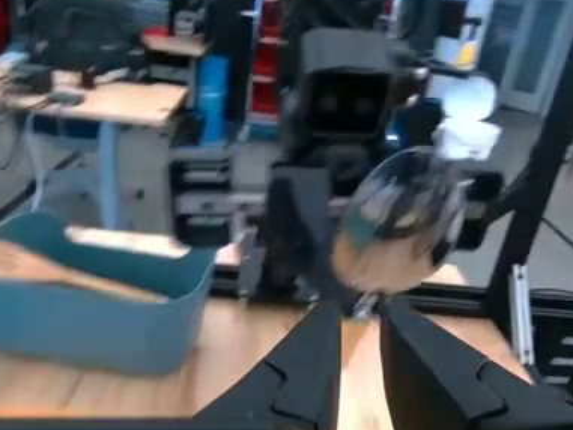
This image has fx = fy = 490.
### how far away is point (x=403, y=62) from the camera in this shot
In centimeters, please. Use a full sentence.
The camera sees point (x=403, y=62) at a depth of 25.4 cm.

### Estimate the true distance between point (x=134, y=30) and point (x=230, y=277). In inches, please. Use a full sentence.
Point (x=230, y=277) lies at a distance from point (x=134, y=30) of about 89.5 in.

